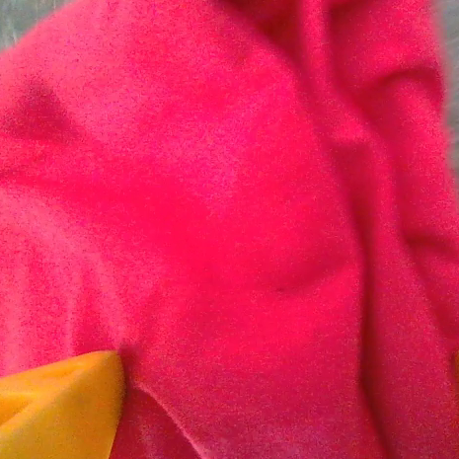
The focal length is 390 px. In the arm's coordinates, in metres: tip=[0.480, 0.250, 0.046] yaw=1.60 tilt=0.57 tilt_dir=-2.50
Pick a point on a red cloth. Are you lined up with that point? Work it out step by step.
Red cloth: at (212, 194)
Where the gripper would land: (286, 368)
Error right in the picture ≈ -0.018 m
Error up in the picture ≈ 0.043 m
Picture right, in the arm's axes = (cos(yaw), sin(yaw)) = (cos(1.60), sin(1.60)) = (-0.029, 1.000)
Picture up, in the arm's axes = (-sin(yaw), cos(yaw)) = (-1.000, -0.029)
Move = error right · picture right + error up · picture up = -0.018 · (-0.029, 1.000) + 0.043 · (-1.000, -0.029) = (-0.042, -0.019) m
Goal = tip + move = (0.480, 0.250) + (-0.042, -0.019) = (0.438, 0.231) m
Length of the move = √((-0.042)² + (-0.019)²) = 0.046 m
Lined up (within 0.02 m)? 0.046 ≥ 0.02, so no
